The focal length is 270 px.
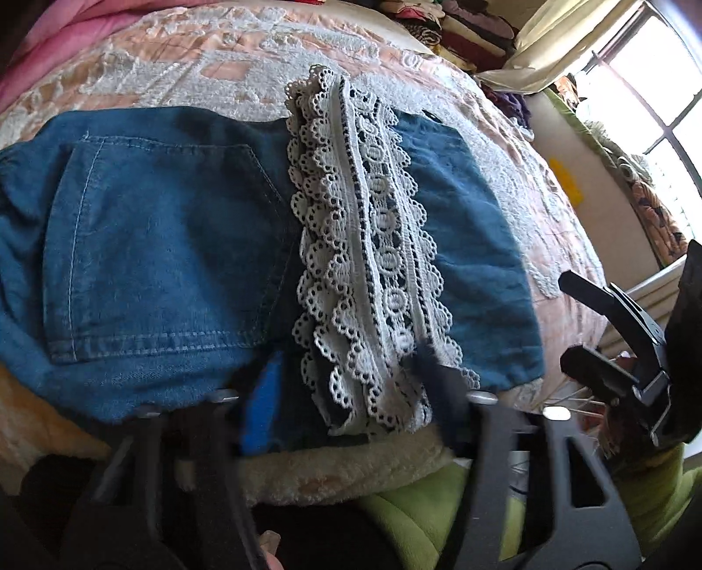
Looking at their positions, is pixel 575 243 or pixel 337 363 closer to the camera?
pixel 337 363

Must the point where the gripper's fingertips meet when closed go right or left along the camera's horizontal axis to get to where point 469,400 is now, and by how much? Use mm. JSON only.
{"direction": "right", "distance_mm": 38}

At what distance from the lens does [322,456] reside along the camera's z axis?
0.372 feet

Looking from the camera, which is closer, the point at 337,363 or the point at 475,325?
the point at 337,363

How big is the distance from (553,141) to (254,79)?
1831mm

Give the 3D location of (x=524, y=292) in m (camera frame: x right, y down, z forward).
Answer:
(0.124, 0.009, 0.165)

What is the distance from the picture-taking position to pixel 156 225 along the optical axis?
89mm

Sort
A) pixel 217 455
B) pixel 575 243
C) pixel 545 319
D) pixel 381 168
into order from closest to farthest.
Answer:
pixel 217 455, pixel 381 168, pixel 545 319, pixel 575 243

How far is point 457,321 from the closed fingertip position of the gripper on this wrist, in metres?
0.062

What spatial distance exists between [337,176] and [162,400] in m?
0.120

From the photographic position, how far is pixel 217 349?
3.60 inches

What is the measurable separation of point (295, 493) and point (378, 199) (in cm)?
16.5

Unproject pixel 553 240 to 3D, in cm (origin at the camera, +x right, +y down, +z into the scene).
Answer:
(26.4, -5.1, 27.8)

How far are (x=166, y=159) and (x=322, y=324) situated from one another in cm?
11.0

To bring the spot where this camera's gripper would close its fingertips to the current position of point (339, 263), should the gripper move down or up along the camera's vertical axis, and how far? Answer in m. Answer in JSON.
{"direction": "up", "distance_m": 0.041}

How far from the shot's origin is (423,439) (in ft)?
0.452

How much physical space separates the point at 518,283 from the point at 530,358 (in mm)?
54

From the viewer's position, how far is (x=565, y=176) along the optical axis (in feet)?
3.843

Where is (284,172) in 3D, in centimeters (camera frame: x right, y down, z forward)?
(-3.3, -5.3, 12.4)

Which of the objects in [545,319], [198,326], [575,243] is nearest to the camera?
[198,326]

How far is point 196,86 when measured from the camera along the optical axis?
0.505 ft

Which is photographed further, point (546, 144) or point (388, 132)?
point (546, 144)

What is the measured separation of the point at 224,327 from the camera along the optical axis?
0.097 meters

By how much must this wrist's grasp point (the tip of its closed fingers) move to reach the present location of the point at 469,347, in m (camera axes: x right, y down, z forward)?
(0.068, 0.004, 0.010)

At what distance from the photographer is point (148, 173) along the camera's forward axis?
0.301ft

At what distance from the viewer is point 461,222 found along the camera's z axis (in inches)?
6.43

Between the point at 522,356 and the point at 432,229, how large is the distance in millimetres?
105
